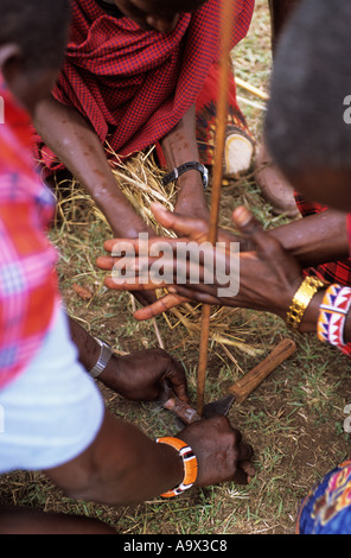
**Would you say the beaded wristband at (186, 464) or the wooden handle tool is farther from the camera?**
The wooden handle tool.

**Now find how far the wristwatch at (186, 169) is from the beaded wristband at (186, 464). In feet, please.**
1.5 feet.

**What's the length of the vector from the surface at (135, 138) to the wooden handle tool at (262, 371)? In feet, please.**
1.4 feet.

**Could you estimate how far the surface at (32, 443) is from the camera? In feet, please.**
2.8 feet.

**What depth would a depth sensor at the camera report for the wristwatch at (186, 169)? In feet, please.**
4.3 feet.

